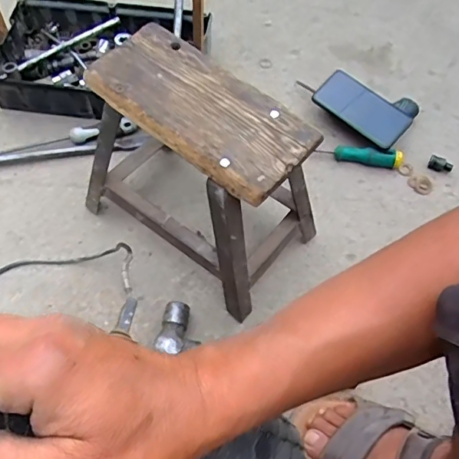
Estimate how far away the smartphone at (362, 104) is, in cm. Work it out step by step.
Opposite edges: (323, 82), (401, 136)
Real size across the line of sight ~ 15.0 cm
Size in the image = sqrt((401 - 323)**2 + (136 - 82)**2) = 95 px
Focal length ~ 480 px
Distance from the camera = focal length * real size / size in the image = 480 * 15.0 / 95 = 75.8 cm
